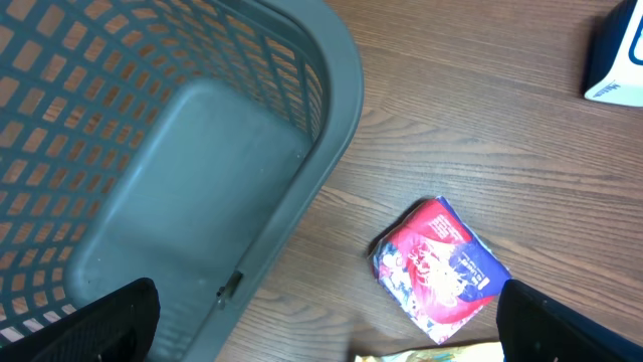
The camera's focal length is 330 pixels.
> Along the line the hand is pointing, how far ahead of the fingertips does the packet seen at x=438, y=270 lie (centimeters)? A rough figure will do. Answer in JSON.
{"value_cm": 22}
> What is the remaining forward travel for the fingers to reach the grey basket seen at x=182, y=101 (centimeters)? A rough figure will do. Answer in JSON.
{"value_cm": 39}
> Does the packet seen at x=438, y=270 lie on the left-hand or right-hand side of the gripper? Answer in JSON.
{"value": "right"}
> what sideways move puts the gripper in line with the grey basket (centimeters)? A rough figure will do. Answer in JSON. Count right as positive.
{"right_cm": -20}
